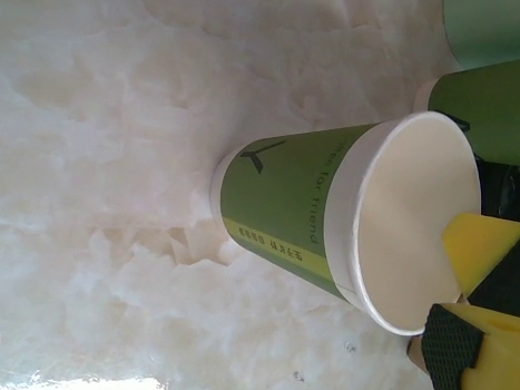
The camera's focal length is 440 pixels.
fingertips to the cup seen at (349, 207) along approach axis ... 0.062 m
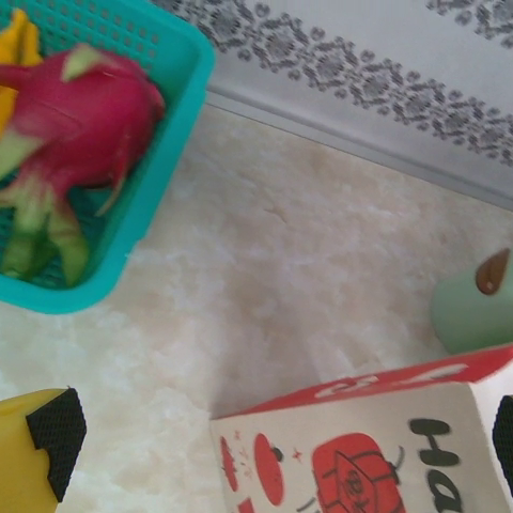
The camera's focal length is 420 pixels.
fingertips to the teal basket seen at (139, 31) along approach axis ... 0.327 m
